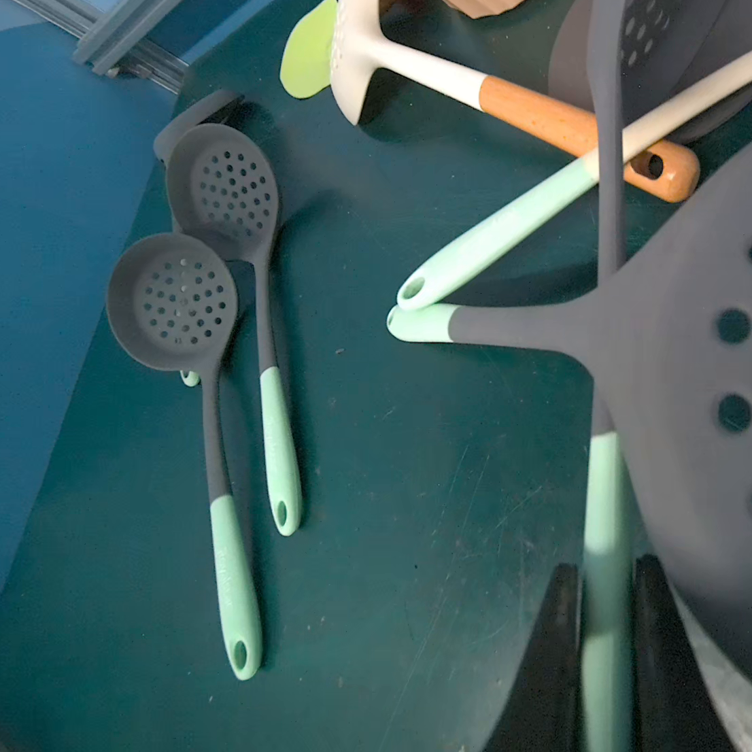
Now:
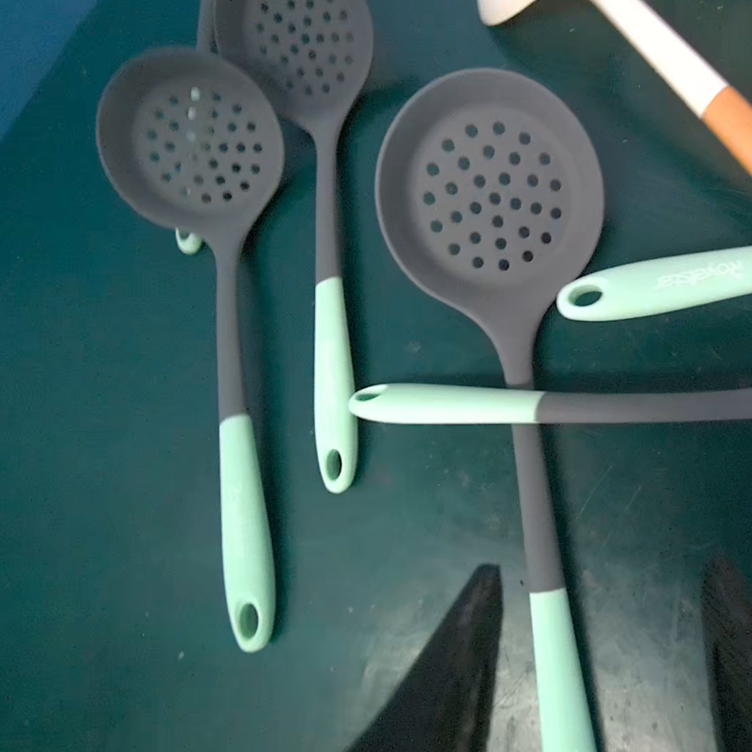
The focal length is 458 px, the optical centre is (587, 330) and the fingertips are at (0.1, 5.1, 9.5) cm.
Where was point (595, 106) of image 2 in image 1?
[464, 152]
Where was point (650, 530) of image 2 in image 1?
[499, 489]
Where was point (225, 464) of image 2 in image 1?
[215, 536]
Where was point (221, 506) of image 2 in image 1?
[216, 571]
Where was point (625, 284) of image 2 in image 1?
[438, 266]
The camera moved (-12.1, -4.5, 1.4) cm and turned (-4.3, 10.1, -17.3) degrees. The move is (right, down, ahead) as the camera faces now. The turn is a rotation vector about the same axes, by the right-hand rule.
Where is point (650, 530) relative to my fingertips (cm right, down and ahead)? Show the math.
In image 1: (499, 489)
Lens distortion: small
Without the rotation = (499, 489) rotated by (4.3, -10.1, 17.3) degrees = (375, 413)
Disparity in x = 375 − 650 = -275 px
Pixels from centre = 375 − 587 = -212 px
Depth = (focal length × move right − pixels from centre × move ahead) ÷ disparity = (458 × (-12.1) − (-212) × 1.4) ÷ (-275) = (-5541.8 − (-296.8)) ÷ (-275) = -5245 ÷ (-275) = 19.1 cm
Right of the camera ≈ 2.6 cm
Down from the camera ≈ 7.8 cm
From the fingertips = (right, down, depth) − fingertips = (2.6, 7.8, 19.1) − (0.1, 5.1, 9.5) = (2.5, 2.7, 9.6) cm
Between the fingers? no
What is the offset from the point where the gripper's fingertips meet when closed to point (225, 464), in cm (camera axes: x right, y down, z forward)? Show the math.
In image 1: (215, 536)
Lens distortion: small
Without the rotation = (215, 536) rotated by (4.3, -10.1, 17.3) degrees = (18, 380)
Disparity in x = 18 − 225 = -207 px
Pixels from centre = 18 − 587 = -569 px
Depth = (focal length × move right − pixels from centre × move ahead) ÷ disparity = (458 × (-12.1) − (-569) × 1.4) ÷ (-207) = (-5541.8 − (-796.6)) ÷ (-207) = -4745.2 ÷ (-207) = 22.9 cm
Right of the camera ≈ -18.2 cm
Down from the camera ≈ 6.3 cm
From the fingertips = (right, down, depth) − fingertips = (-18.2, 6.3, 22.9) − (0.1, 5.1, 9.5) = (-18.3, 1.2, 13.4) cm
Between the fingers? no
